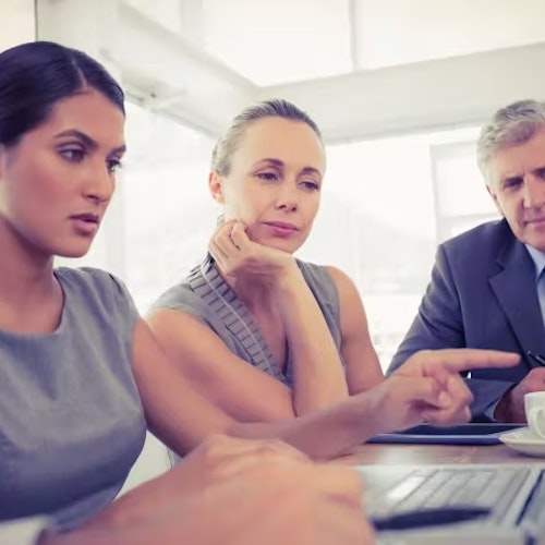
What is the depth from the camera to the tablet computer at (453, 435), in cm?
116.0
